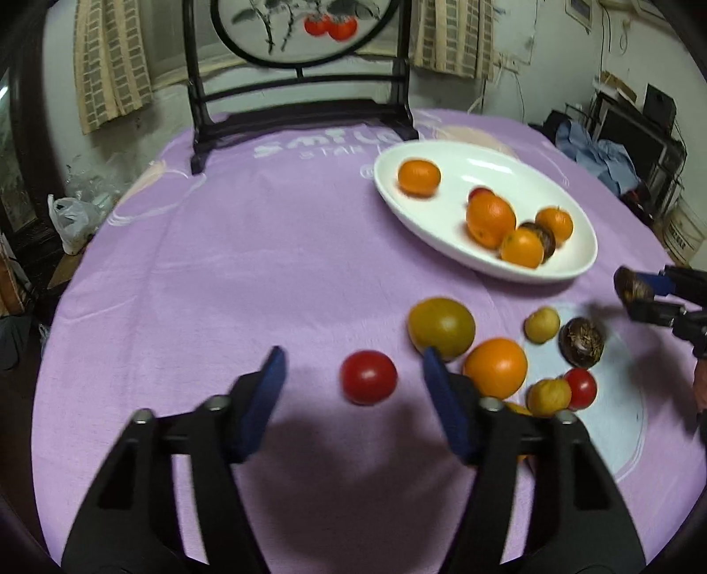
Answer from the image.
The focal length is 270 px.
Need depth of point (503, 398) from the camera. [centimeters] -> Looking through the camera, point (503, 398) is about 12.1 centimetres away.
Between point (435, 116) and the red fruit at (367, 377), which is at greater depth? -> Given point (435, 116) and the red fruit at (367, 377), the farther one from the lens is point (435, 116).
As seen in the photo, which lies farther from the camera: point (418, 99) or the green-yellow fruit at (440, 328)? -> Of point (418, 99) and the green-yellow fruit at (440, 328), the more remote from the camera is point (418, 99).
